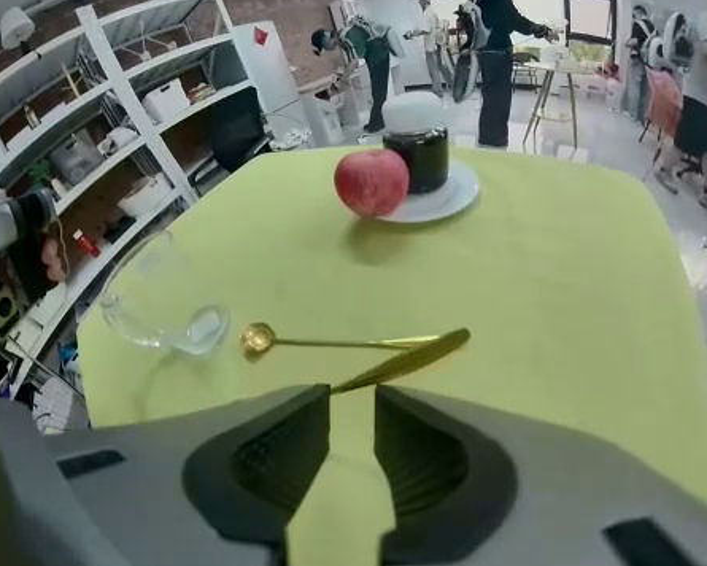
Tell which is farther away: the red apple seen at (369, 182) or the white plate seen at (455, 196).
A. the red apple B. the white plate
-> B. the white plate
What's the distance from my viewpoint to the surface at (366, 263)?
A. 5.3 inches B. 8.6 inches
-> B. 8.6 inches
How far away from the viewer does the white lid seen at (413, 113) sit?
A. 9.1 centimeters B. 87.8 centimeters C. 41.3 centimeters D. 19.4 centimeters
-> D. 19.4 centimeters
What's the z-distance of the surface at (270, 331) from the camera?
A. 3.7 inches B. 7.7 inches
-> B. 7.7 inches
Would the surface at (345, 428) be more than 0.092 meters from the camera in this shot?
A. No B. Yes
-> B. Yes
